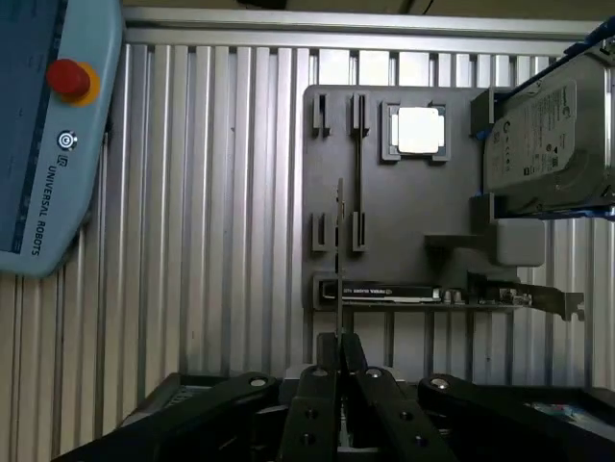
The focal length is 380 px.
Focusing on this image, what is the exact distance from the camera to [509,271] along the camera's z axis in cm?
36.4

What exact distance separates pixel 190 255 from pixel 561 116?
1.051 feet

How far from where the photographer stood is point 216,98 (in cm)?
36.9

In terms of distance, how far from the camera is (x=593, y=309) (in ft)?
1.217

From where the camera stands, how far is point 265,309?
36.5 cm

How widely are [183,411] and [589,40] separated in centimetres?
29.9

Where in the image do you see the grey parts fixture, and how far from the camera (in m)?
[404,221], 0.359 m

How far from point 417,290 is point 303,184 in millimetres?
148

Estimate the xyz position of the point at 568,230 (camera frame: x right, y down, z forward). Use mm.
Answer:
(261, -5, 373)

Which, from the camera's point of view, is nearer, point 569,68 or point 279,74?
point 569,68

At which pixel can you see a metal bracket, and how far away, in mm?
(552, 300), 257 mm

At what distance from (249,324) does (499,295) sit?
0.222 metres

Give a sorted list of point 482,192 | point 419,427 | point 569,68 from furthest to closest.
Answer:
point 482,192 → point 569,68 → point 419,427

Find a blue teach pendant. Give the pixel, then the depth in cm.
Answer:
(47,124), 32.4 cm

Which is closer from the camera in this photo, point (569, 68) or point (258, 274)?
point (569, 68)

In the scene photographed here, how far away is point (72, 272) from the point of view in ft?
1.184

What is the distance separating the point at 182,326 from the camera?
36.1cm

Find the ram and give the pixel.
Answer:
(338,250)

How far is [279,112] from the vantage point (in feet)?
1.212

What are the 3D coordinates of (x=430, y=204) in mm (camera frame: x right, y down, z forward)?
(118, -29, 360)

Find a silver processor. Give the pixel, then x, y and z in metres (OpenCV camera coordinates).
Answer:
[417, 130], at (0.102, -0.097, 0.348)

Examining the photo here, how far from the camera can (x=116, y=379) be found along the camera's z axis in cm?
35.7

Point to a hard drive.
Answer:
(543, 134)
